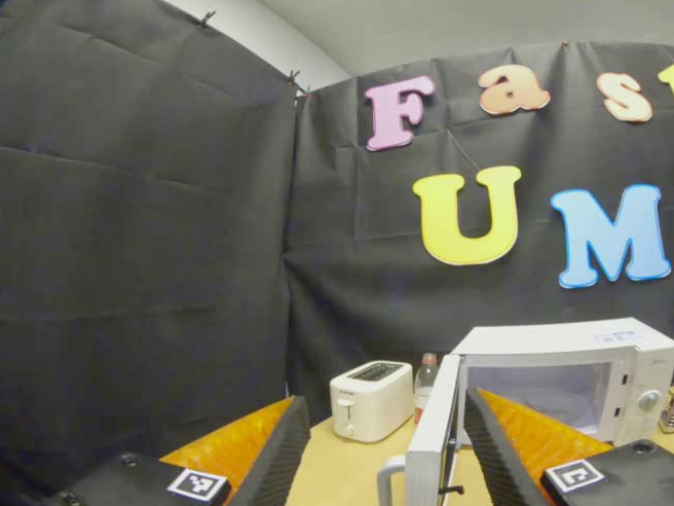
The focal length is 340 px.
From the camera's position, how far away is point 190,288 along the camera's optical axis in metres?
0.91

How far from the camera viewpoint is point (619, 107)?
704 mm

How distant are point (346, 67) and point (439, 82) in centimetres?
210.1

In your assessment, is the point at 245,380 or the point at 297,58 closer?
the point at 245,380

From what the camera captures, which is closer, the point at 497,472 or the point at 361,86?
the point at 497,472

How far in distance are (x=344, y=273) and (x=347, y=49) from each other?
259.1 cm

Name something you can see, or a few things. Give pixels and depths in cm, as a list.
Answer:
- white toaster (370, 400): 64.1 cm
- bottle (425, 380): 69.6 cm

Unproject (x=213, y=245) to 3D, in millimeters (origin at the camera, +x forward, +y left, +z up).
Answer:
(1003, 399, 27)

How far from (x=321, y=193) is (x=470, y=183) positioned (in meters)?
0.57

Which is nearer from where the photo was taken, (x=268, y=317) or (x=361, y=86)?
(x=268, y=317)

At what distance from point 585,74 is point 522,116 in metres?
0.37

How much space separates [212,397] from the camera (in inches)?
34.21

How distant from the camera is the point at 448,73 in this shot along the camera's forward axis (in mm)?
1107

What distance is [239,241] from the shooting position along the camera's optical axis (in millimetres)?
1089

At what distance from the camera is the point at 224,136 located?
109.7cm

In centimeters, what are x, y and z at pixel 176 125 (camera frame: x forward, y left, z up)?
(93.2, 55.2, 47.2)

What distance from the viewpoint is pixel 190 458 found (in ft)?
0.28

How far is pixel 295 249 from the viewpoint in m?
1.24
